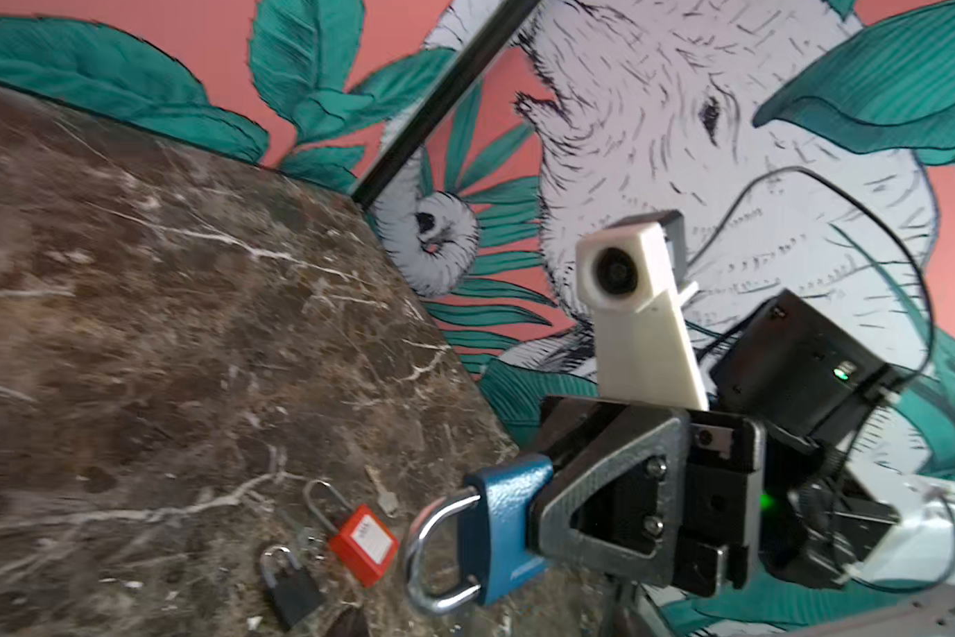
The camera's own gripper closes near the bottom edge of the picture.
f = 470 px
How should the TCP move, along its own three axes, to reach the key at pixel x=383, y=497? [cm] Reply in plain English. The gripper should go 8.9 centimetres left, 21.2 centimetres down and 27.8 centimetres forward.
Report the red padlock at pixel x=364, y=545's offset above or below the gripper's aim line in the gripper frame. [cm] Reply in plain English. The gripper should go 19.3 centimetres down.
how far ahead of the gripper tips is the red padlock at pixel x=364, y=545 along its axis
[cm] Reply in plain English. That'd be 20.5 centimetres.
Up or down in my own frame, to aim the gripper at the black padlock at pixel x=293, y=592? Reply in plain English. Go down.
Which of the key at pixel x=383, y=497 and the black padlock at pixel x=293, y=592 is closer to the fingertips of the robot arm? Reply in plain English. The black padlock is the nearer one.
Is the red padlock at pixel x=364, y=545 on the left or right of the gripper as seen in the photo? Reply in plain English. Left.
